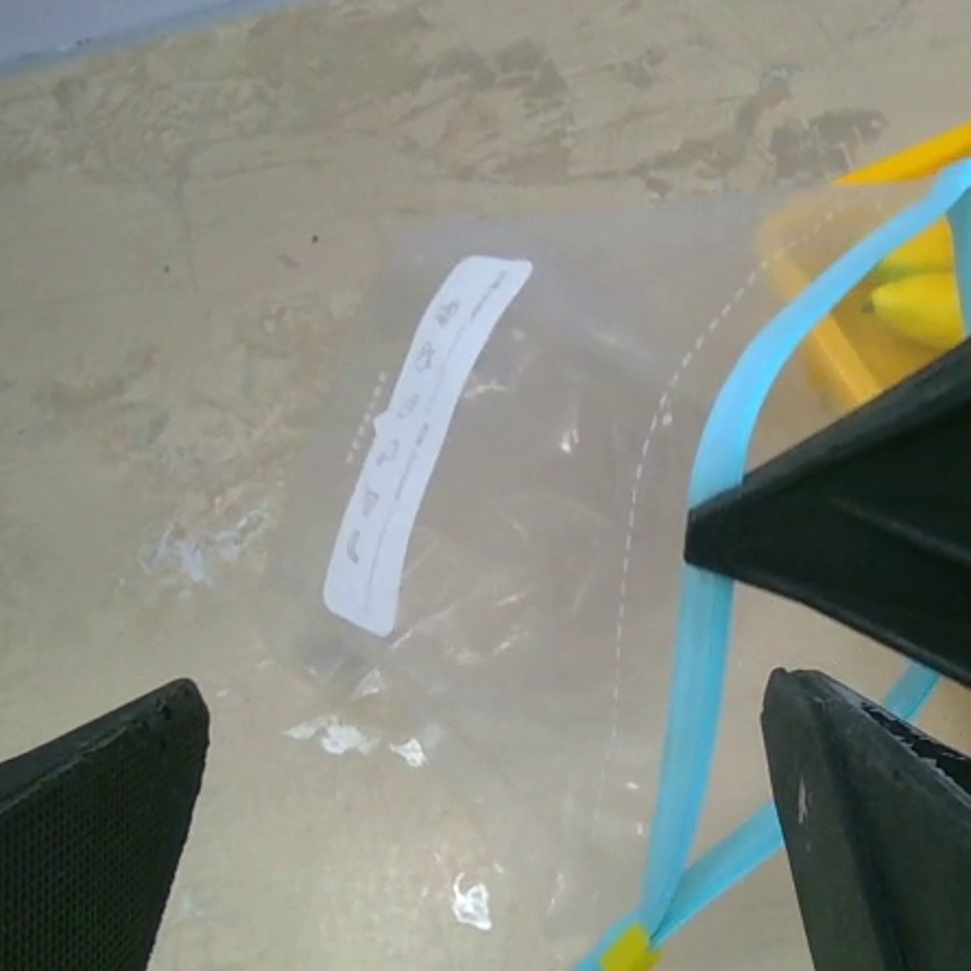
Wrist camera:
how far left-right is the white label strip relative to the hand
(Unit: cm) Return JSON. Use signs: + is left.

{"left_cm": 5.0}

Approach-axis distance from fingertips to the white label strip, please. (Unit: cm) Return JSON.

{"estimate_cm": 12.9}

